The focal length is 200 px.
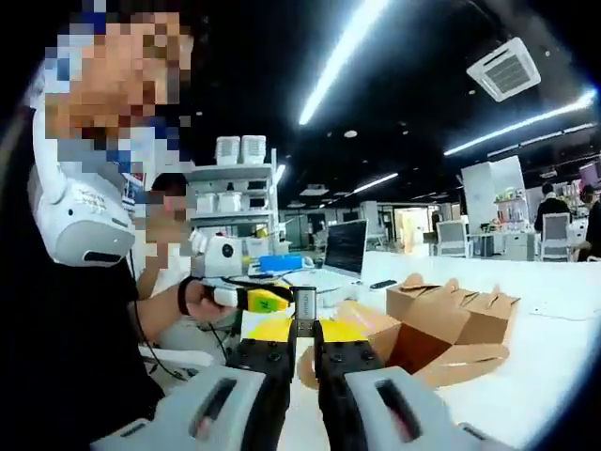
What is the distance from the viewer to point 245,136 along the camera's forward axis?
7.598 feet

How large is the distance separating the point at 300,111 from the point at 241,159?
42.87 inches

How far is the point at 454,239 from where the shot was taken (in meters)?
2.117

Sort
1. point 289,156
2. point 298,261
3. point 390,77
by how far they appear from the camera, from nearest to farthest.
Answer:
point 298,261 < point 390,77 < point 289,156

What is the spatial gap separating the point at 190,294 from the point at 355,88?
2.600m

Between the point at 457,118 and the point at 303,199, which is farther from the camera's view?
the point at 303,199

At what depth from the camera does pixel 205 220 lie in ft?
7.725

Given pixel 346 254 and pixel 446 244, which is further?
pixel 446 244

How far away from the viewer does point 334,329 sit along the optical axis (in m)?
0.097

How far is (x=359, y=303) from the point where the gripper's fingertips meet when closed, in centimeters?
19.3

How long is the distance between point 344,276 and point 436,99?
105.59 inches

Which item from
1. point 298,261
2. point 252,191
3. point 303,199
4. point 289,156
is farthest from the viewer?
point 303,199

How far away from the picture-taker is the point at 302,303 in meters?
0.120

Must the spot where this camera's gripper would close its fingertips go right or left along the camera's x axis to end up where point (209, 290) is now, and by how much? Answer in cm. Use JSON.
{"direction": "left", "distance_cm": 14.4}

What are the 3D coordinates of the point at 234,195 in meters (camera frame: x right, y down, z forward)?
(-0.863, -0.387, 2.306)

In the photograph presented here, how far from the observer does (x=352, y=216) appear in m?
5.924

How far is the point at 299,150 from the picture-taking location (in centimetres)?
373.7

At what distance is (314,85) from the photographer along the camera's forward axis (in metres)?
1.927

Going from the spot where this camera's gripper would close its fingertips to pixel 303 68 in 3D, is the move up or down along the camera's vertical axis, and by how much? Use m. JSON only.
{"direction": "up", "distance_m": 1.777}

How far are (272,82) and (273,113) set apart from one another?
2.160 ft

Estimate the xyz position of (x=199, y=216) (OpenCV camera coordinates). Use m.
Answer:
(-1.231, -0.128, 2.091)

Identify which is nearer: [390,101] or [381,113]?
[390,101]

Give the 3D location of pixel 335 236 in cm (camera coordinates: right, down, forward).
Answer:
(15.6, 4.4, 99.1)

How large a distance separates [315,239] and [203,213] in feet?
13.941

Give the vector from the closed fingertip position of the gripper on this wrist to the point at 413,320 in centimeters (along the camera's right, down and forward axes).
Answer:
(13.9, 7.3, 9.4)

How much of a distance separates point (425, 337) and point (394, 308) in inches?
7.55

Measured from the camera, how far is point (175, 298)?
277mm
